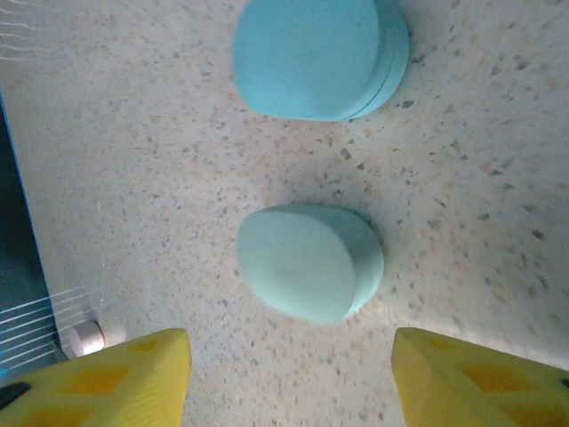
claw tip to the lid seen at column 307, row 55 distance: 8.2 centimeters
